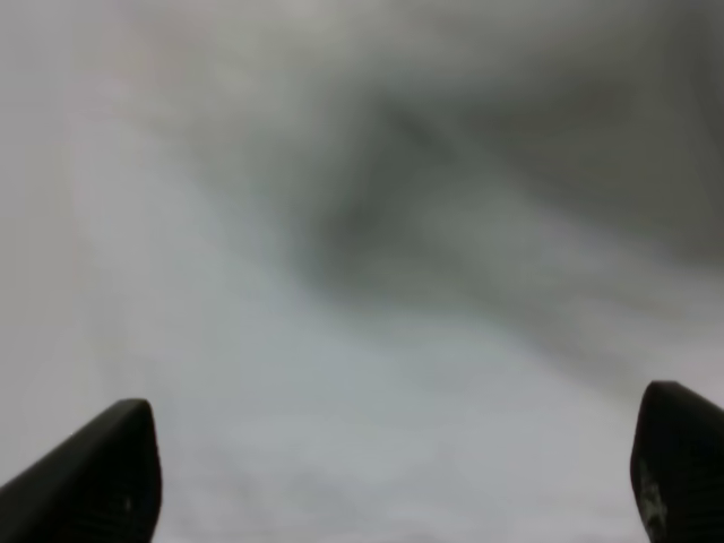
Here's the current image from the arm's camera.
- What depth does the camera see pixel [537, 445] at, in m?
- Approximately 0.154 m.
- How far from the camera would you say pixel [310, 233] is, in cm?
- Approximately 16.1 cm.
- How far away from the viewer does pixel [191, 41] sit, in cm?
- Approximately 15.8 cm.
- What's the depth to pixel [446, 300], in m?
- Approximately 0.153 m.
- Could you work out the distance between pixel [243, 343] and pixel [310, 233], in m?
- Approximately 0.035 m.
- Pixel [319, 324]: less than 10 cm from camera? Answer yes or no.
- No.
